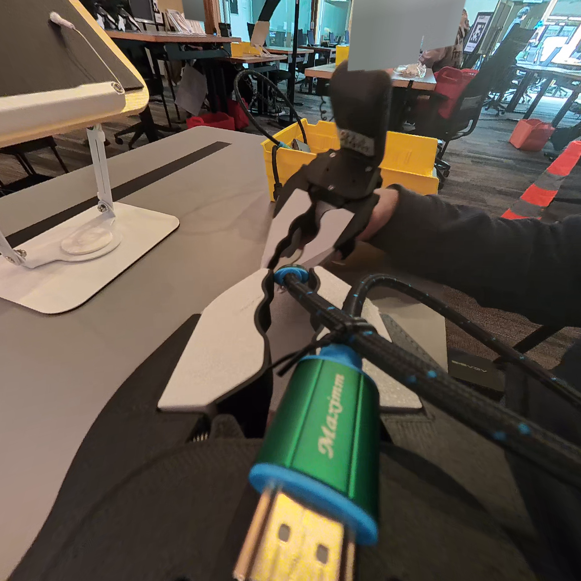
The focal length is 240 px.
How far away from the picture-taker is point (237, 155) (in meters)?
0.650

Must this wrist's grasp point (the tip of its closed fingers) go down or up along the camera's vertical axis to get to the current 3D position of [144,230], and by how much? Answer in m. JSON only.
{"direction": "up", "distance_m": 0.085}

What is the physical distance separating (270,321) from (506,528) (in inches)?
3.52

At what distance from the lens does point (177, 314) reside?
28.4cm

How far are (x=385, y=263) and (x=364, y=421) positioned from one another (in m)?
0.349

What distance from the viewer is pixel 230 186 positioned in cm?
52.0

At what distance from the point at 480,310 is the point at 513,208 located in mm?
497

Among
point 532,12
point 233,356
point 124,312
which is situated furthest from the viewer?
point 532,12

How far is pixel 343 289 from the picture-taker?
108mm

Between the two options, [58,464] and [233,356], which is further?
[58,464]

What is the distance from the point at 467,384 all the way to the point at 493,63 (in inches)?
98.67

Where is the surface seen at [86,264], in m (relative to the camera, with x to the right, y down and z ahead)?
(-0.275, -0.035, 0.329)

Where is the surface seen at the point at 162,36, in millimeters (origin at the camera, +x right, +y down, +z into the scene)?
(-887, -1757, 1684)

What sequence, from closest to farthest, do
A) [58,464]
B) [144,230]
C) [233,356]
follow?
[233,356]
[58,464]
[144,230]

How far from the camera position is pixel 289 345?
26.4 centimetres

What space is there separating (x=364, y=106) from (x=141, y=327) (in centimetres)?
29.4

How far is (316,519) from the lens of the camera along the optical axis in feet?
0.136

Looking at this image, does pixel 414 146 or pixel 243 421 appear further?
pixel 414 146

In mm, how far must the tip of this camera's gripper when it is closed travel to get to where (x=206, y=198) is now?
414

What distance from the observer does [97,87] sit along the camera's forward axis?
0.266 metres

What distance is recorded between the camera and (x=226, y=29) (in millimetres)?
2257

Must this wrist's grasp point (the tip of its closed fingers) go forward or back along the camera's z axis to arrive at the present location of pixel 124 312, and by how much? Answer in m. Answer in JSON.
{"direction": "forward", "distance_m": 0.139}

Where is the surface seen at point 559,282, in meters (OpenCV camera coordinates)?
(0.305, -0.009, 0.277)

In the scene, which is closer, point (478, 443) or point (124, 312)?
point (478, 443)

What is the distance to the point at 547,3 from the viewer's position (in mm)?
4018

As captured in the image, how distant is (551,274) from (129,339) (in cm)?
47.4

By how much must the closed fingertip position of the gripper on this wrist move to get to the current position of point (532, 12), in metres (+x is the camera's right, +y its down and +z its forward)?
(3.045, -3.492, 2.926)
